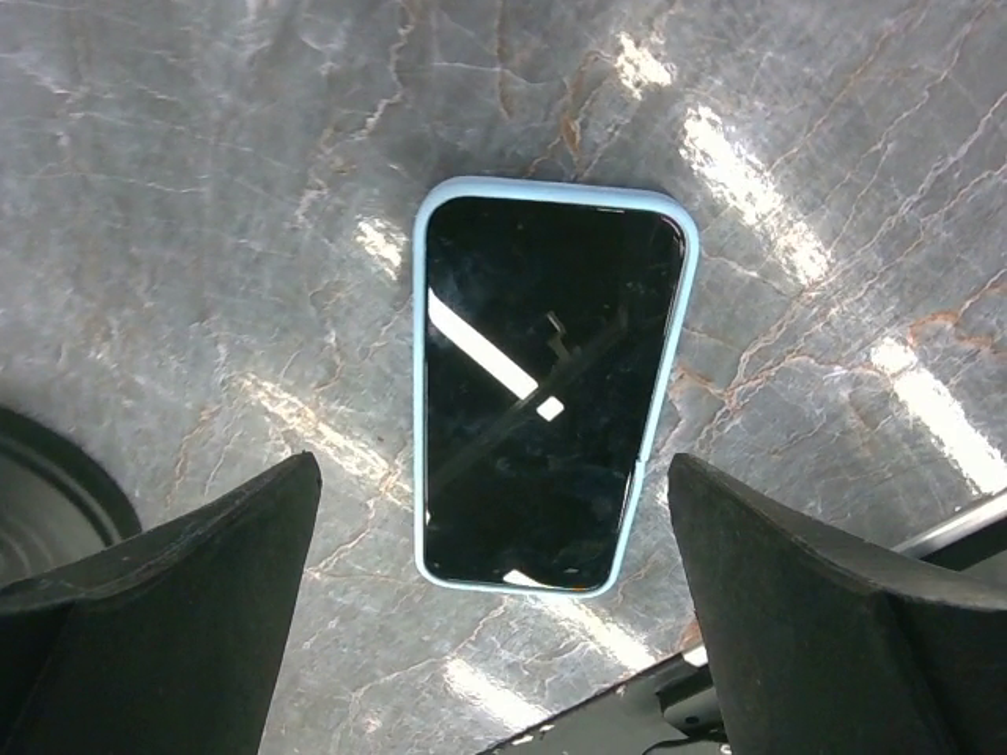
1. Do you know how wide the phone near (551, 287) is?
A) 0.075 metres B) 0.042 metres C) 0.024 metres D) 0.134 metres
A
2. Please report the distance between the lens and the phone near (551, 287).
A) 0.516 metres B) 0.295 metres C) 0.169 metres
C
